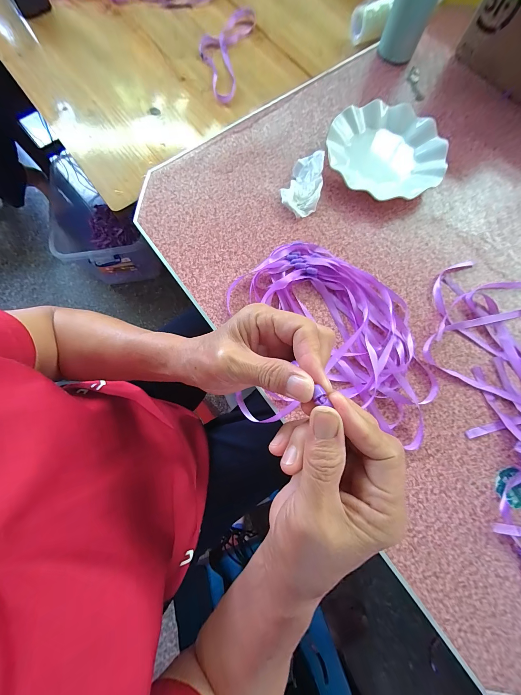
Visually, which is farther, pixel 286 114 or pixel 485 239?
pixel 286 114

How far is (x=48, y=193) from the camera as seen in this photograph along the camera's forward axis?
117.0 centimetres

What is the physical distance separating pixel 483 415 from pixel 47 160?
1.662m

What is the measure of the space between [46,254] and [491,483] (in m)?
1.703

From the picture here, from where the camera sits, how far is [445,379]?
336mm

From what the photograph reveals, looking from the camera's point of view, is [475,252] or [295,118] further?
[295,118]

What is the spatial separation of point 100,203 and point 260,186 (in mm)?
1226

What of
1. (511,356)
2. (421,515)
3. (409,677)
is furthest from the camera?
(409,677)

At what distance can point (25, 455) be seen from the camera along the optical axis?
165 mm

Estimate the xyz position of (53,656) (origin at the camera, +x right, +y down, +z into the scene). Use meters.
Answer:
(-0.112, 0.167, 0.134)

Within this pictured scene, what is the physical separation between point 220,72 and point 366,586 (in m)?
1.568

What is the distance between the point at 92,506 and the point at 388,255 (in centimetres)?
45.5

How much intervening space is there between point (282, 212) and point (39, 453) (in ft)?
1.322

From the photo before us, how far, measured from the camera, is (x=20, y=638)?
13.0 cm

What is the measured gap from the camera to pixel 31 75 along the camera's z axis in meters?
0.489

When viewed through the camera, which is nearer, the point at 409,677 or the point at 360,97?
the point at 360,97

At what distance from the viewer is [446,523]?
0.977 ft

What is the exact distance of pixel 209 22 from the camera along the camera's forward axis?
528 millimetres

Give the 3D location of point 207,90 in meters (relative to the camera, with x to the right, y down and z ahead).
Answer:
(-0.103, -0.493, 0.477)

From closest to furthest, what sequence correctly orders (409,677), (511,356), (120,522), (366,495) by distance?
(366,495)
(120,522)
(511,356)
(409,677)

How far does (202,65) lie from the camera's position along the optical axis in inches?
19.33

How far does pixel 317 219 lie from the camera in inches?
15.21

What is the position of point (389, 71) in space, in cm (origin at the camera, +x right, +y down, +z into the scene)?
(23.6, -50.6, 45.5)
